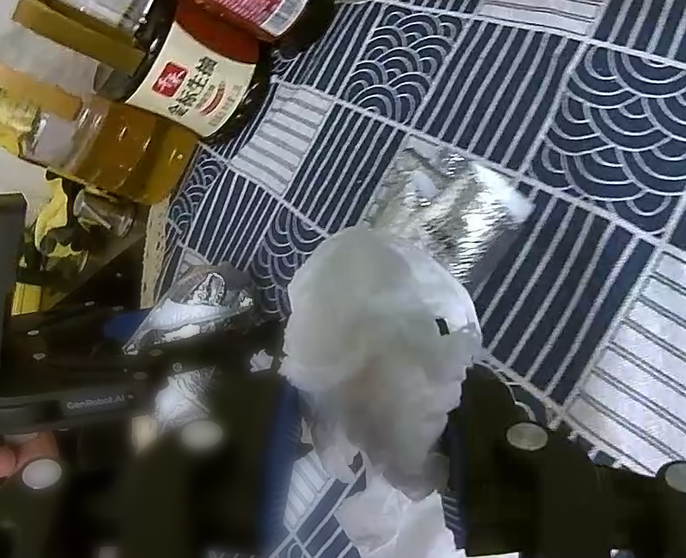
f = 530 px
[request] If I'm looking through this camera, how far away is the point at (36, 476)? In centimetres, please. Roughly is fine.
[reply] 7 cm
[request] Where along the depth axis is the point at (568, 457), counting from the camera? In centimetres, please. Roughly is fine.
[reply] 7 cm
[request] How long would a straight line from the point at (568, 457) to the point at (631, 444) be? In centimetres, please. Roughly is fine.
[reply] 12 cm
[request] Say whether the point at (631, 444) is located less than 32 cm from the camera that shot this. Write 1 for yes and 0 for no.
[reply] 1
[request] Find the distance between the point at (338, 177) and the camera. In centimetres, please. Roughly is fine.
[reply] 31 cm
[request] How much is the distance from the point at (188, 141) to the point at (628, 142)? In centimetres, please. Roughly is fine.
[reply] 37 cm
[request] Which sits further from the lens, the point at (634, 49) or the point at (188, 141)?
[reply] The point at (188, 141)
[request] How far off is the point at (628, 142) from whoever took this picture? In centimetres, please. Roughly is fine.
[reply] 19 cm
